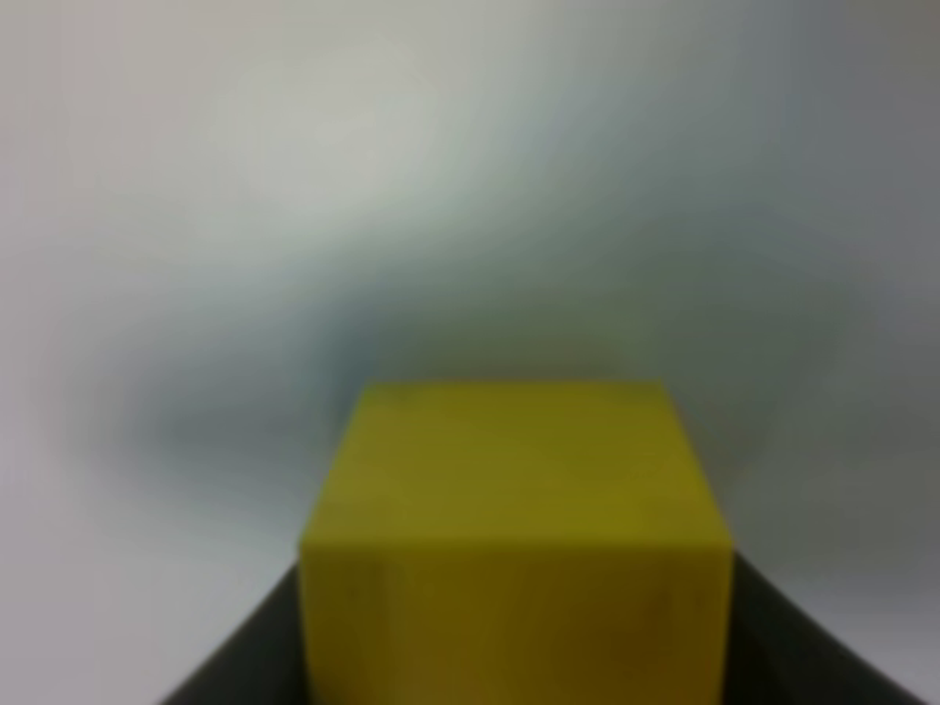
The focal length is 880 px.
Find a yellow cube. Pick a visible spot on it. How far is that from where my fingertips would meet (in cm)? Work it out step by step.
Where the fingertips would meet: pixel (501, 585), depth ≈ 12.0 cm
Yellow cube: pixel (517, 544), depth ≈ 8.9 cm
Forward = object depth − fingertip depth = 8.9 − 12.0 = -3.1 cm
Right of the fingertips ≈ 0.0 cm
Down from the fingertips ≈ -1.2 cm
Distance = √(forward² + right² + down²) = √((-3.1)² + 0.0² + (-1.2)²) = 3.3 cm
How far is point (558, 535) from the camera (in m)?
0.090
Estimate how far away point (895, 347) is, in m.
0.112
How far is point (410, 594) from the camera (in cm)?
9.1
